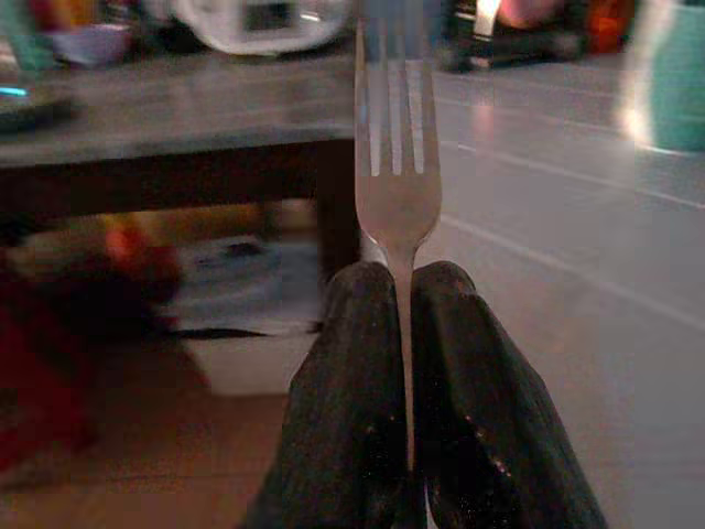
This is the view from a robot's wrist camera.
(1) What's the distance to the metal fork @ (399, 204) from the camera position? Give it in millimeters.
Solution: 113
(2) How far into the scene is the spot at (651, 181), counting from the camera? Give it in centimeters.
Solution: 30.2
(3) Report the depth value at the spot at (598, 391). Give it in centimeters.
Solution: 15.7
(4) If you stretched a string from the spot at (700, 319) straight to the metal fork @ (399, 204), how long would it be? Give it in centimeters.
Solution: 15.8
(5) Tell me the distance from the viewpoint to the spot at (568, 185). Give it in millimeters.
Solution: 300
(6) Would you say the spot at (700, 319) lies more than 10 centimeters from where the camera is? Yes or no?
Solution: yes
